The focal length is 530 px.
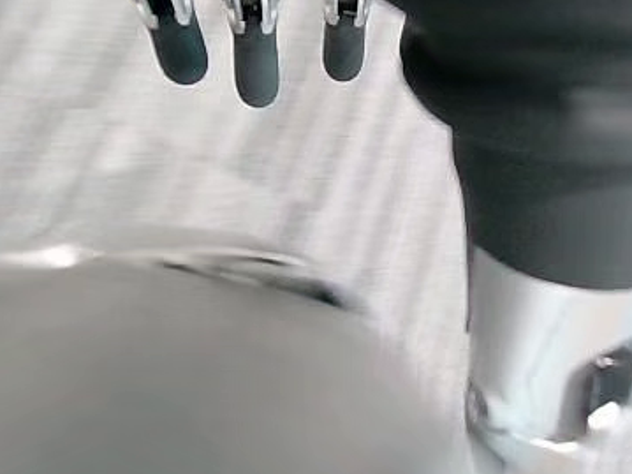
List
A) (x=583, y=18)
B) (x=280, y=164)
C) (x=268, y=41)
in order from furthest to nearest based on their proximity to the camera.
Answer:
(x=280, y=164), (x=268, y=41), (x=583, y=18)

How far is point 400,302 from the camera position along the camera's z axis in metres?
0.70

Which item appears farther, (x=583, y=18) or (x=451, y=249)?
(x=451, y=249)

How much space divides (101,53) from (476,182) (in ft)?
1.97

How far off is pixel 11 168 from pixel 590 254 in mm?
587

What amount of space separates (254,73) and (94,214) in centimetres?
44.6

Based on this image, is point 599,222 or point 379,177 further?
point 379,177

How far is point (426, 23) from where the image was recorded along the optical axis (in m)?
0.06

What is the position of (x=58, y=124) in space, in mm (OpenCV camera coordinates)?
(-266, -119, 559)

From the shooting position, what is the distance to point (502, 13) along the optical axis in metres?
0.05

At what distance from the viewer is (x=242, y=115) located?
634 millimetres

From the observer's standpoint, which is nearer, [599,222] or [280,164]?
[599,222]

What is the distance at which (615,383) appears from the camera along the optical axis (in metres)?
0.08

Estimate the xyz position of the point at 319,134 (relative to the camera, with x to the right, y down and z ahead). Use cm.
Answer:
(0.4, -13.3, 67.0)

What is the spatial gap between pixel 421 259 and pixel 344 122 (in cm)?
21.2

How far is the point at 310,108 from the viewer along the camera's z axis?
0.67 meters

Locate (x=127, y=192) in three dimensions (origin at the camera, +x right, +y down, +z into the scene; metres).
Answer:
(-0.202, -0.049, 0.579)

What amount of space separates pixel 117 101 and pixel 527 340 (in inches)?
23.02

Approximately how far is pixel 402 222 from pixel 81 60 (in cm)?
42.6

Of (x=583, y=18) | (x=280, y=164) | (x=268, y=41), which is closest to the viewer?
(x=583, y=18)

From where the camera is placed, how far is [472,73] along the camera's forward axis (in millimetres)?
60

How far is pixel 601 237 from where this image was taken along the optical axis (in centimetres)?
6.2

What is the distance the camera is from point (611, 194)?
59 mm
